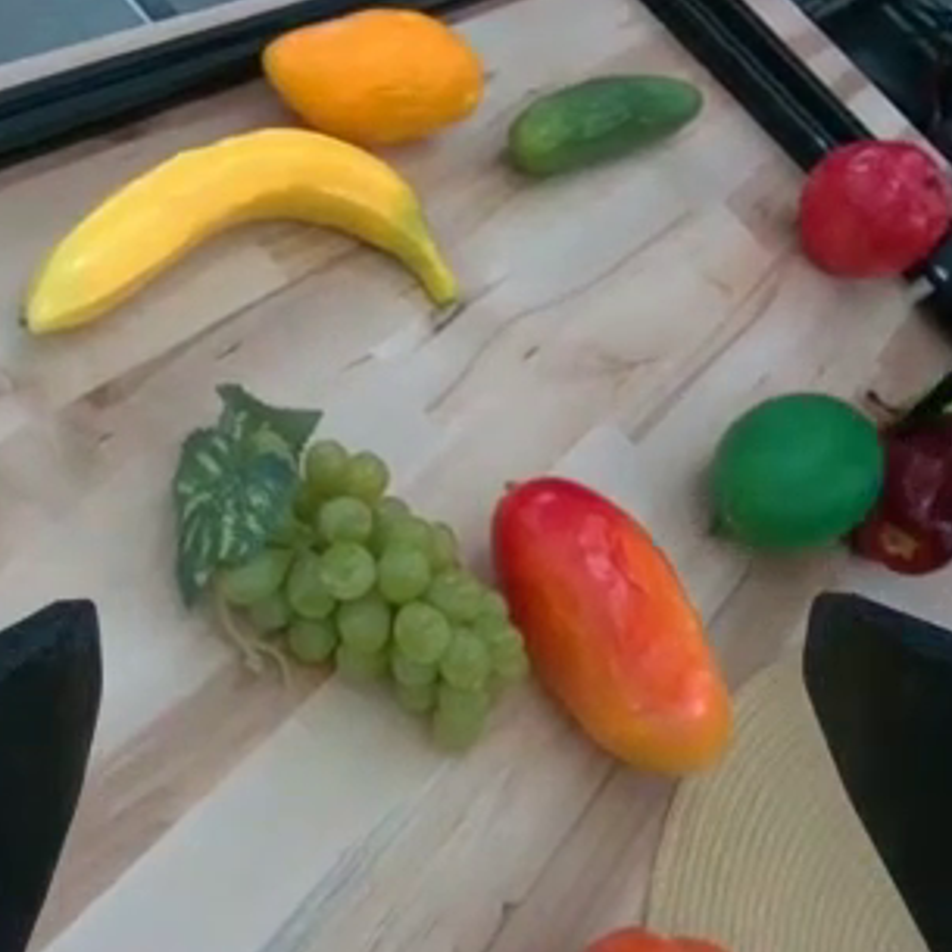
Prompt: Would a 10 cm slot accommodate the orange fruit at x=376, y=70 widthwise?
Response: Yes

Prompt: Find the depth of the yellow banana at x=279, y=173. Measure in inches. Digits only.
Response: 16.2

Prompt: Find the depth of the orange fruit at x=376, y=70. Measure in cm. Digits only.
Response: 45.3

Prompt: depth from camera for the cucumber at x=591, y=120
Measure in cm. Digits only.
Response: 53.3

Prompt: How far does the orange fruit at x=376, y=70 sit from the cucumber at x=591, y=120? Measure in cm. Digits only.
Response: 14.1

